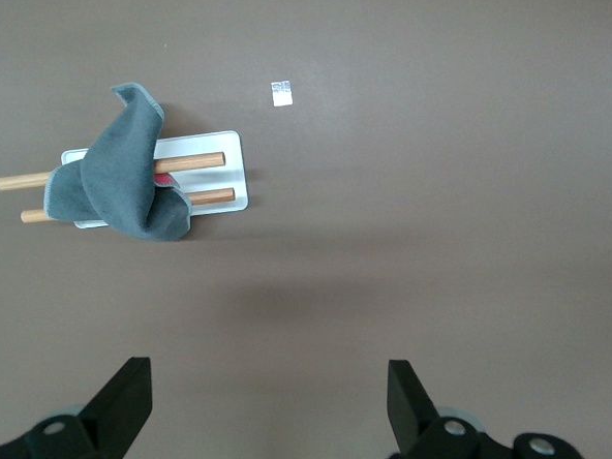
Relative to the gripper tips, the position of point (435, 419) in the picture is lower.
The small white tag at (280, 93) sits 42.3 centimetres from the gripper's fingertips.
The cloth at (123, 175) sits 29.6 centimetres from the gripper's fingertips.
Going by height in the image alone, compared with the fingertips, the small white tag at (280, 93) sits higher.
